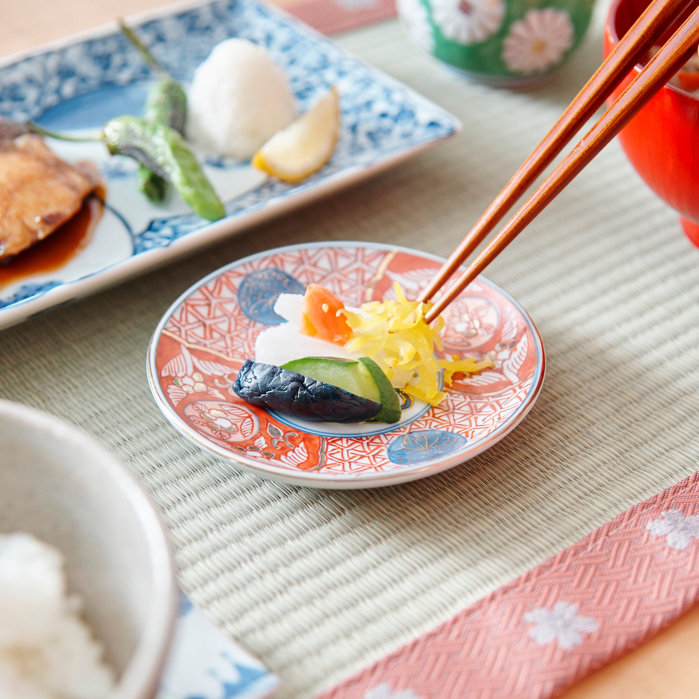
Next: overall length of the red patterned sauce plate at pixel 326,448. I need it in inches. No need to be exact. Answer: 4 inches.
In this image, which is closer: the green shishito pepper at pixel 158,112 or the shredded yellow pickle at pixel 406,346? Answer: The shredded yellow pickle.
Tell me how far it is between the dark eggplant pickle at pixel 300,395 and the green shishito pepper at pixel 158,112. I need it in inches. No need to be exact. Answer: 7 inches.
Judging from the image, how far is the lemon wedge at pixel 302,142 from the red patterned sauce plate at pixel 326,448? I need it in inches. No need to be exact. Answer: 6 inches.
